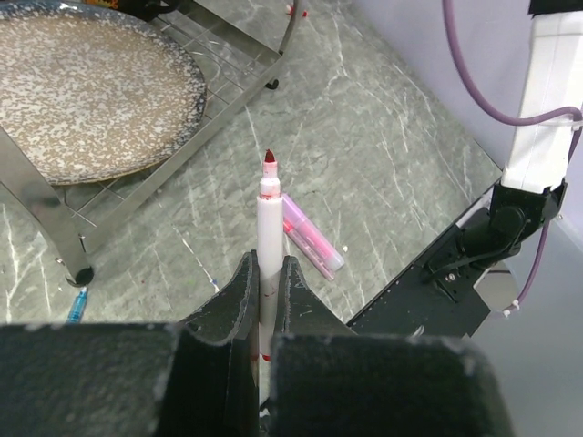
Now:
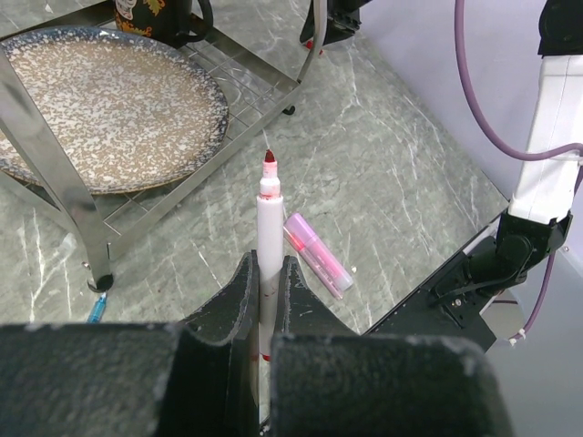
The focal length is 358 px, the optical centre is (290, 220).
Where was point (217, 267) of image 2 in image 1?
[202, 253]
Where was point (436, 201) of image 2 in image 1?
[428, 174]
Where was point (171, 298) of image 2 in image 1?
[156, 288]
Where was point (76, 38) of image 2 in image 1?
[35, 13]
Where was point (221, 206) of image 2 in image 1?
[204, 189]
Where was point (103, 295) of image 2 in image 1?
[83, 289]
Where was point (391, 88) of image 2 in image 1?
[379, 57]
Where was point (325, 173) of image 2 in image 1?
[312, 149]
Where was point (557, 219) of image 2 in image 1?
[551, 188]
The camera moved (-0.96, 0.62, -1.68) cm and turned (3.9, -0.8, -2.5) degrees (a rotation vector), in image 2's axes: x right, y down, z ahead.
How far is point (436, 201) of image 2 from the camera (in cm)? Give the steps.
Same point in image 1: (428, 174)
Lens distortion: small
With the camera's turn undone = (428, 174) rotated by (-3.9, 0.8, 2.5) degrees = (434, 205)
Disparity in y = 205 - 201 = 4 px, too small to triangulate
Depth by eye ≈ 62.7 cm
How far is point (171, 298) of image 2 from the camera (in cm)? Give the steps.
Same point in image 1: (156, 288)
Lens distortion: small
With the camera's turn undone = (156, 288) rotated by (-3.9, 0.8, 2.5) degrees = (156, 307)
Disparity in x = 156 - 171 = -15 px
Pixels from centre = 156 - 290 = -134 px
Depth = (focal length × move right - pixels from centre × move ahead) / disparity = (358 × (-0.96) - (-134) × (-1.68)) / (-15) = (-343.68 - 225.12) / (-15) = -568.8 / (-15) = 37.9 cm
